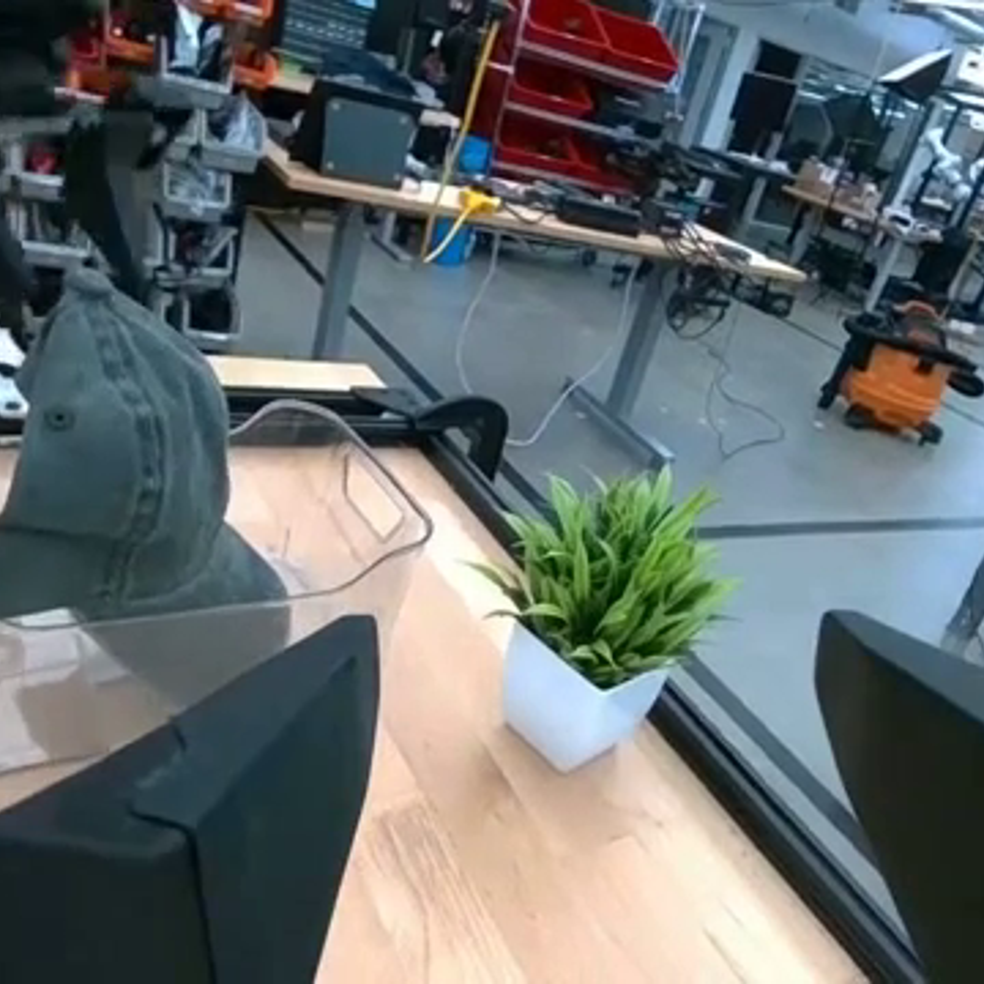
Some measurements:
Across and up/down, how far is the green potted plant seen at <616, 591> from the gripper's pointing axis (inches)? Right by 1.7 in, then down by 5.6 in
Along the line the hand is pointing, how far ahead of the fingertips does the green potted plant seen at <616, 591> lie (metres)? 0.294 m
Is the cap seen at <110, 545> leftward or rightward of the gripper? Left
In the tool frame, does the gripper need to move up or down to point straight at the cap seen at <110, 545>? Down
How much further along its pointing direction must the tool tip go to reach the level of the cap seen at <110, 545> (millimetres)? 220 mm
